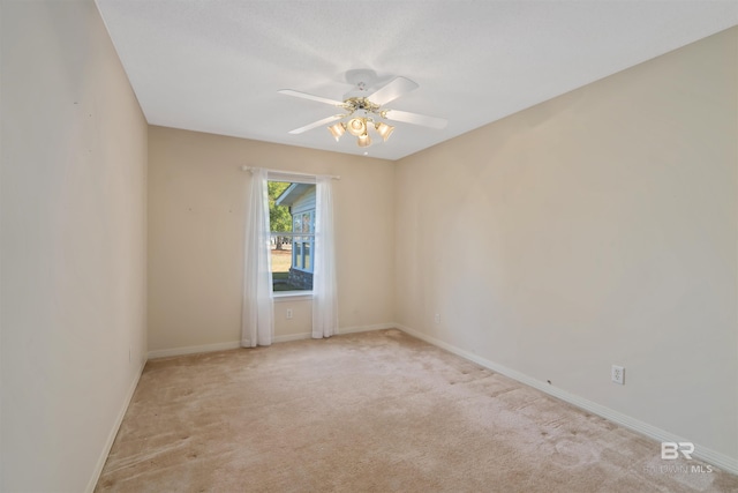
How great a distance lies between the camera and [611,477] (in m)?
1.97

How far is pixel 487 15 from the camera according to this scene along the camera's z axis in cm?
190

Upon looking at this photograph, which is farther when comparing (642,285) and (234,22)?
(642,285)

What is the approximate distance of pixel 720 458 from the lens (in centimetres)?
205

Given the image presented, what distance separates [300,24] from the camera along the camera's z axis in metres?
1.99

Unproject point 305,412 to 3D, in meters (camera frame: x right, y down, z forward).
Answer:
(-0.47, 1.23, 2.68)

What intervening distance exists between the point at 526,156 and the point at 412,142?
1.44m

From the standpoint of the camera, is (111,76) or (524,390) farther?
(524,390)

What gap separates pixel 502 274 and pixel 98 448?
3.26 metres

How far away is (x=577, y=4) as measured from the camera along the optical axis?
1809 millimetres

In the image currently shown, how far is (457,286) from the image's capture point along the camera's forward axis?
13.4 ft

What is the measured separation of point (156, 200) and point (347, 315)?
2.67 m

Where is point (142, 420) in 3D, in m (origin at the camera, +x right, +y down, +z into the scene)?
(-1.58, 1.21, 2.51)

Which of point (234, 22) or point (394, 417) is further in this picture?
point (394, 417)

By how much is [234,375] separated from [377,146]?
2995mm

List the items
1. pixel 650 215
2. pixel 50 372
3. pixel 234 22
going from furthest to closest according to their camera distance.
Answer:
pixel 650 215
pixel 234 22
pixel 50 372

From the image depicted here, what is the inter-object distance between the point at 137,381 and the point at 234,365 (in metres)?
0.82

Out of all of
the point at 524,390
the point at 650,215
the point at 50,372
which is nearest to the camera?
the point at 50,372

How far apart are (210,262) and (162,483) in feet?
8.34

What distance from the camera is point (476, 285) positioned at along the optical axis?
3.81m

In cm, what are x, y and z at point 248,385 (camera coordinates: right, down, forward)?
(-105, 121, 315)

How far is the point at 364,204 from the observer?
502cm

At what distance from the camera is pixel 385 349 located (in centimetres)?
422
